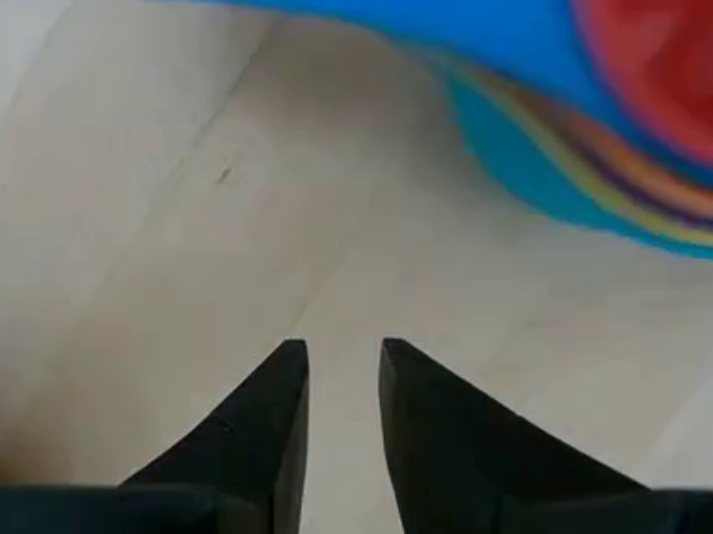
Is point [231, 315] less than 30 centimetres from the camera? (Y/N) Y
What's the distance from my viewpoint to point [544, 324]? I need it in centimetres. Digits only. 16.2
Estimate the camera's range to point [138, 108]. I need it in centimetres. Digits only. 14.9
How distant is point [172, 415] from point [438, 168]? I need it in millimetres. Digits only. 96
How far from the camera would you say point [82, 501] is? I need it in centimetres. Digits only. 3.4
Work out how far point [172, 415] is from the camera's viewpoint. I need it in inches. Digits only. 6.2
